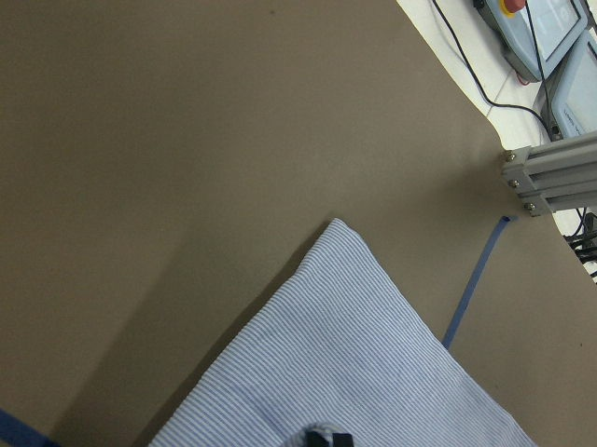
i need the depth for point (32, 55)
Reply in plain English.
The camera is 22.2 cm from point (32, 55).

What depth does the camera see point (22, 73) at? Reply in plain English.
The depth is 21.9 cm.

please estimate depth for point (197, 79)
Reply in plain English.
I'd estimate 26.9 cm.

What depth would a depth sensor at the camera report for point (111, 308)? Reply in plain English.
That's 22.9 cm.

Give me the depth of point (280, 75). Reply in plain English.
Close to 30.3 cm.

